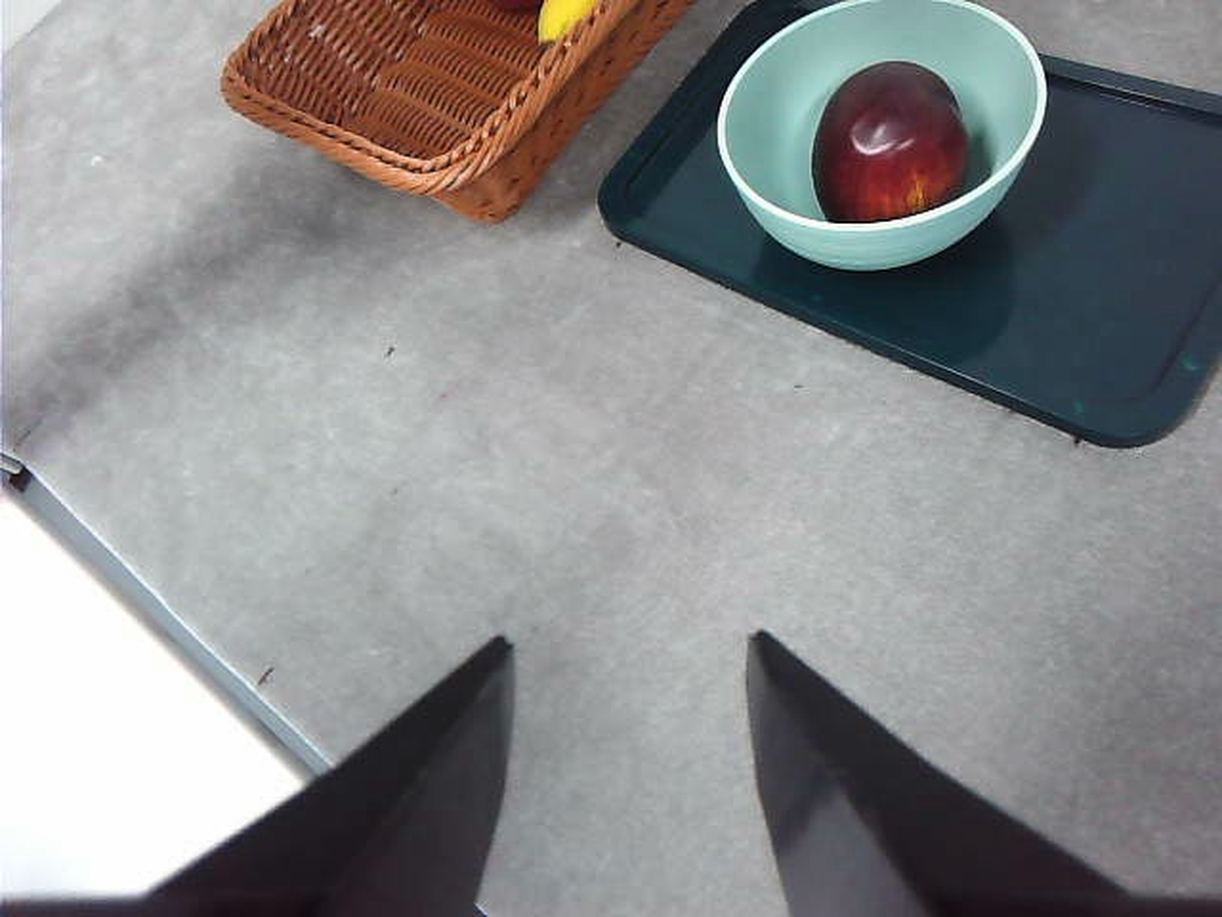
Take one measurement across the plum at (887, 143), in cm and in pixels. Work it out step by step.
True span ≈ 5.5 cm
Opposite edges: (816, 143), (967, 143)
Span in pixels = 967 - 816 = 151 px
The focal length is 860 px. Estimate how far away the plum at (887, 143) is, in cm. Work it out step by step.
Distance = focal length · true span / span in pixels = 860 · 5.5 / 151 = 31.3 cm
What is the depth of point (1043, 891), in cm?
6.6
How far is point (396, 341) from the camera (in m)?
0.421
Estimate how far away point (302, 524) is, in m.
0.387
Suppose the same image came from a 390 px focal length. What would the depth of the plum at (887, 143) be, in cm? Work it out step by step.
Distance = focal length · true span / span in pixels = 390 · 5.5 / 151 = 14.2 cm
